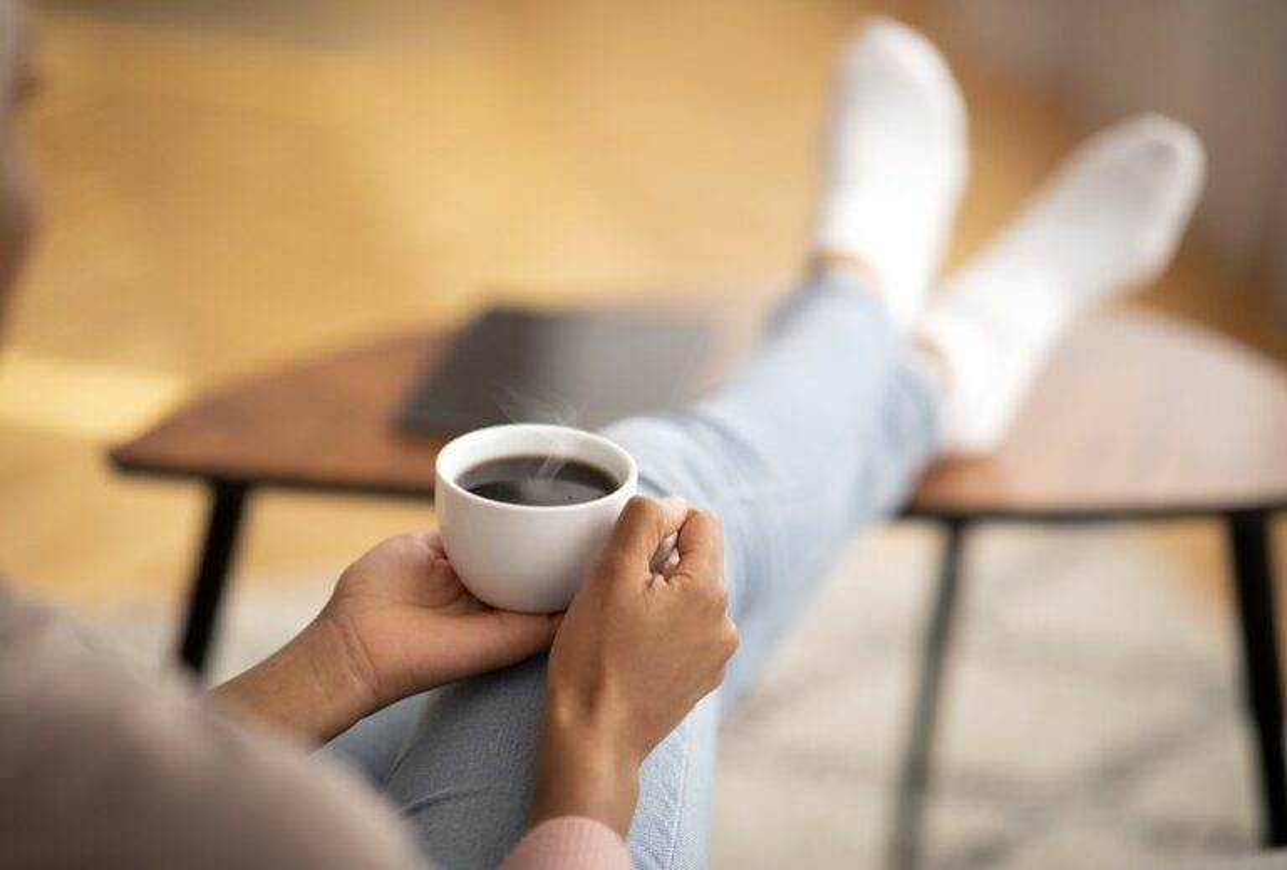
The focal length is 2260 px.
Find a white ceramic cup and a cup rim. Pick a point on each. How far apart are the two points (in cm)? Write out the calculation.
White ceramic cup: at (527, 532), depth ≈ 92.1 cm
Cup rim: at (535, 428), depth ≈ 97.6 cm
Gap across the image ≈ 4.2 cm
Depth gap = 97.6 - 92.1 = 5.5 cm
Straight-line distance = √(gap across the image² + depth gap²) = √(4.2² + 5.5²) = 6.9 cm
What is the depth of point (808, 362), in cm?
128.5
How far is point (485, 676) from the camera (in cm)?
97.6
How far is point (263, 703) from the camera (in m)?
0.931
